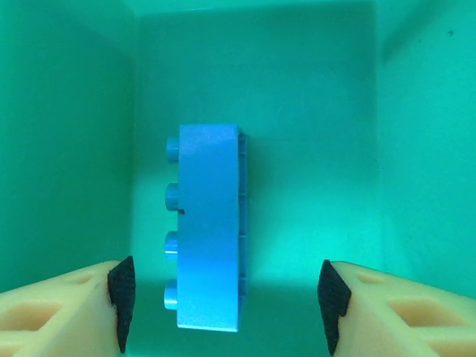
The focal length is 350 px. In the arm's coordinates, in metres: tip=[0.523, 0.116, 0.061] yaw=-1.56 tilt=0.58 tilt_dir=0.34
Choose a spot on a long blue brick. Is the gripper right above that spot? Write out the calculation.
Long blue brick: pixel (209, 231)
Where the gripper would land: (233, 266)
Error right in the picture ≈ -0.007 m
Error up in the picture ≈ 0.011 m
Picture right, in the arm's axes = (cos(yaw), sin(yaw)) = (cos(-1.56), sin(-1.56)) = (0.011, -1.000)
Picture up, in the arm's axes = (-sin(yaw), cos(yaw)) = (1.000, 0.011)
Move = error right × picture right + error up × picture up = -0.007 × (0.011, -1.000) + 0.011 × (1.000, 0.011) = (0.011, 0.007) m
Goal = tip + move = (0.523, 0.116) + (0.011, 0.007) = (0.534, 0.123) m
Length of the move = √(0.011² + 0.007²) = 0.013 m
Lined up (within 0.02 m)? 0.013 < 0.02, so yes
